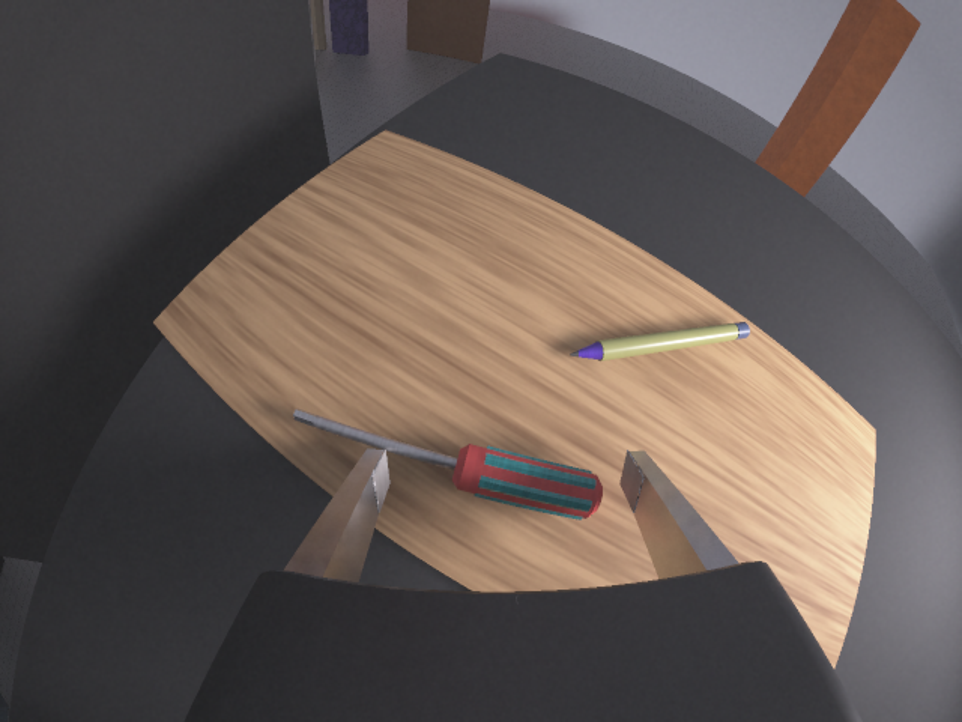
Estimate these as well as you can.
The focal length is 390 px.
> What left/right and up/down correction puts the pen at 662,342 dead ahead of the jaws?
A) right by 8.3 cm / down by 3.6 cm B) left by 8.3 cm / down by 3.6 cm C) left by 8.3 cm / up by 3.6 cm D) right by 8.3 cm / up by 3.6 cm
D)
> What left/right and up/down correction puts the point at 744,274 dead ahead of the jaws?
A) left by 18.7 cm / down by 7.1 cm B) right by 18.7 cm / up by 7.1 cm C) right by 18.7 cm / down by 7.1 cm D) left by 18.7 cm / up by 7.1 cm
B)
> What left/right and up/down correction puts the point at 875,351 dead ahead of the jaws?
A) right by 36.6 cm / up by 2.0 cm B) left by 36.6 cm / up by 2.0 cm
A)
> What left/right and up/down correction puts the point at 247,301 dead ahead of the jaws?
A) left by 13.7 cm / down by 5.9 cm B) right by 13.7 cm / down by 5.9 cm C) left by 13.7 cm / up by 5.9 cm D) right by 13.7 cm / up by 5.9 cm
C)
> what's the forward distance to the pen at 662,342 from the fingertips along the gripper's pointing direction
A) 5.6 cm B) 1.0 cm C) 1.8 cm D) 3.2 cm
A)
> sideways offset the screwdriver at 492,473 vs gripper
Left by 0.6 cm
